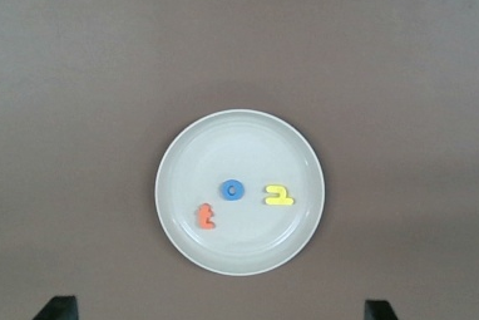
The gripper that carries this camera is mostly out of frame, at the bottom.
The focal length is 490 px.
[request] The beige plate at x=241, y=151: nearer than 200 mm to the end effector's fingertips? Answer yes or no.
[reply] No.
